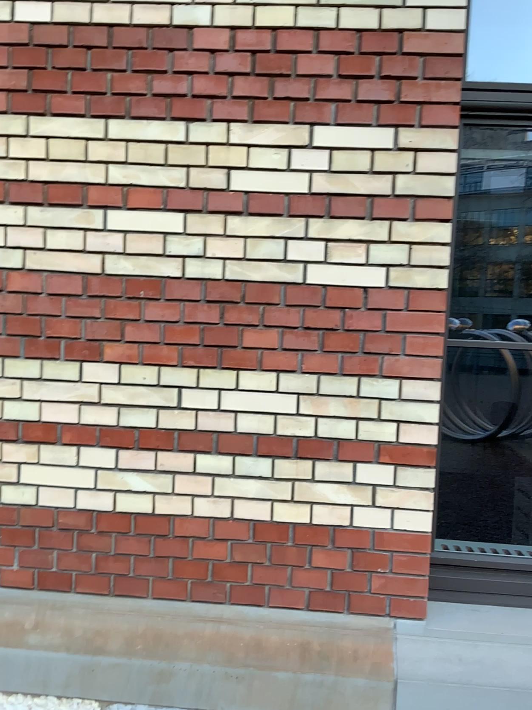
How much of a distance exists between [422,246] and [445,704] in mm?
1419

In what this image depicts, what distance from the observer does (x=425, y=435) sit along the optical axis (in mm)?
2155

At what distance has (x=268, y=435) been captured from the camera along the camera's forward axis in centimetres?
218

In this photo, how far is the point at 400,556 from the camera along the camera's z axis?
7.17ft

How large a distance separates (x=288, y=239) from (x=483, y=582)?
53.9 inches

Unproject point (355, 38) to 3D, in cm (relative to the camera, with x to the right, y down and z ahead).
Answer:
(28, -98, 210)

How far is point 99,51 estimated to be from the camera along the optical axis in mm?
2164

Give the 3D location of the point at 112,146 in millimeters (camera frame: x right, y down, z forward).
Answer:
(-489, -662, 2174)

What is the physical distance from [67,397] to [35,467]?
0.26m

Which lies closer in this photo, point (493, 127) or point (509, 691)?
point (509, 691)

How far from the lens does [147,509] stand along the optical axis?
2.22m

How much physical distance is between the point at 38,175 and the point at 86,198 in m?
0.17

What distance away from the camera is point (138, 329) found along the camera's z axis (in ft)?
7.21

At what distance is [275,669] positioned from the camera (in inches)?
84.1

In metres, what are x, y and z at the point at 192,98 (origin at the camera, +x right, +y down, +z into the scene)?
(-0.23, -0.81, 2.15)

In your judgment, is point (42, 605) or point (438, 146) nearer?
point (438, 146)

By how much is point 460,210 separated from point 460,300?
0.28 meters

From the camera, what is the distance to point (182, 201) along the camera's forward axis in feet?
7.11

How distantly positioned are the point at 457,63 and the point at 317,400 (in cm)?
113

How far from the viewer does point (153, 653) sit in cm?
217
